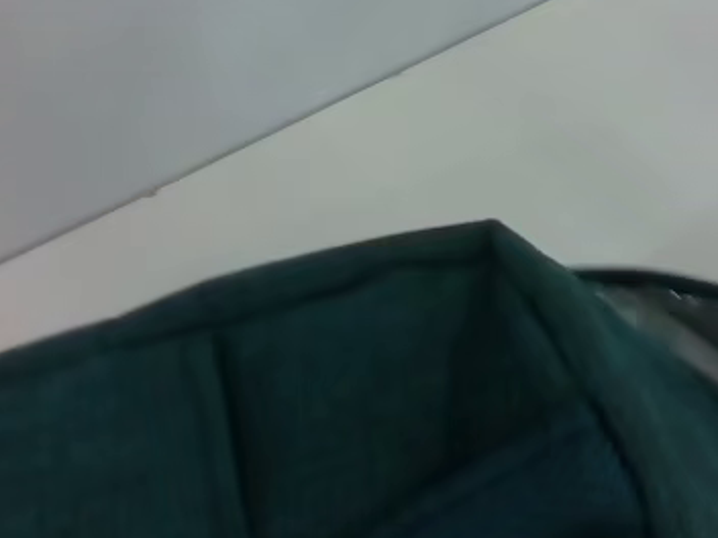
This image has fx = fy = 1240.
Input: From the camera's point of view, is point (19, 178) more than 80 centimeters away? Return a boolean.
Output: False
Input: Between point (366, 200) and point (11, 306), what's closest to the camera? Reply in plain English.
Output: Point (11, 306) sits closer.
Input: Which is closer to the camera if you compare point (147, 298) and point (578, 227)? Reply in plain English.
Output: Point (147, 298) is the nearer one.
Input: Please verify whether the lens is less than 100 centimeters from point (523, 98). Return a boolean.
Output: True
Input: Point (19, 178) to point (366, 200), how far? Reply in plain English.
Output: It's about 14.5 centimeters.
Input: Range to point (510, 157)? Reply in plain English.
Output: 53.8 centimeters, roughly.
